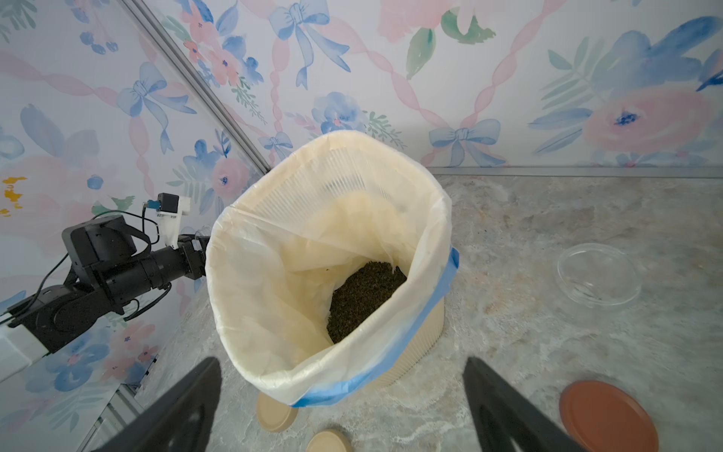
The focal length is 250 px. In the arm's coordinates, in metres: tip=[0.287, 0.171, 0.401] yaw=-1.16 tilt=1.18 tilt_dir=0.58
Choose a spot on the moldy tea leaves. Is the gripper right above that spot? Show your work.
Moldy tea leaves: pixel (364, 298)
Spot straight below the gripper: (442, 428)
Error right in the picture ≈ -0.100 m
Error up in the picture ≈ 0.186 m
Picture right, in the arm's axes = (cos(yaw), sin(yaw)) = (cos(-1.16), sin(-1.16)) = (0.399, -0.917)
Picture up, in the arm's axes = (-sin(yaw), cos(yaw)) = (0.917, 0.399)
Move = error right * picture right + error up * picture up = -0.100 * (0.399, -0.917) + 0.186 * (0.917, 0.399) = (0.131, 0.166) m
New position = tip + move = (0.287, 0.171) + (0.131, 0.166) = (0.418, 0.337) m
Distance to move = sqrt(0.131^2 + 0.166^2) = 0.211 m
Lined up (within 0.02 m)? 0.211 >= 0.02, so no
